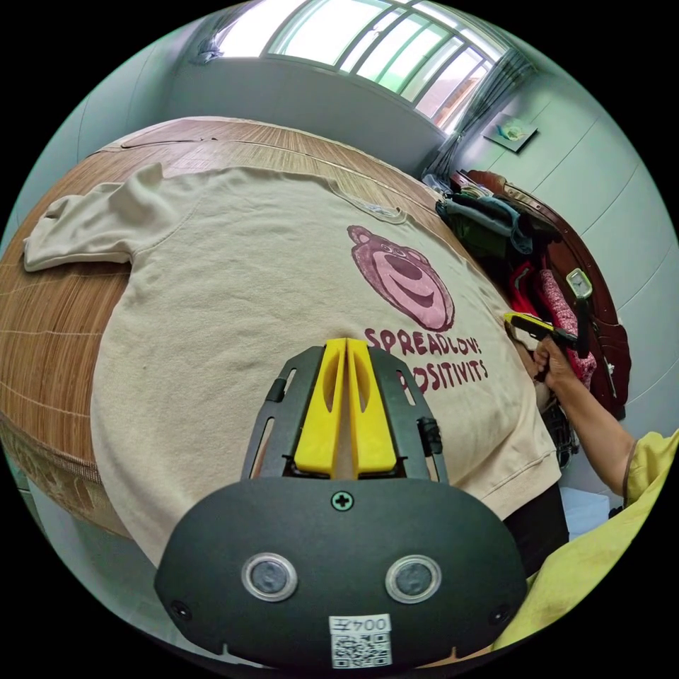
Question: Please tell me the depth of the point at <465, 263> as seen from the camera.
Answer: 55.7 cm

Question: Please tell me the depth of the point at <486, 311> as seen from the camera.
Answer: 44.2 cm

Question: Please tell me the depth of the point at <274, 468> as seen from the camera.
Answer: 5.9 cm

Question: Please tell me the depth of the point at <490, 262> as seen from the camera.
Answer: 75.5 cm

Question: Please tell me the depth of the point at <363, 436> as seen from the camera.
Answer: 7.1 cm

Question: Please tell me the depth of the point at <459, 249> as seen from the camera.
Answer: 65.5 cm

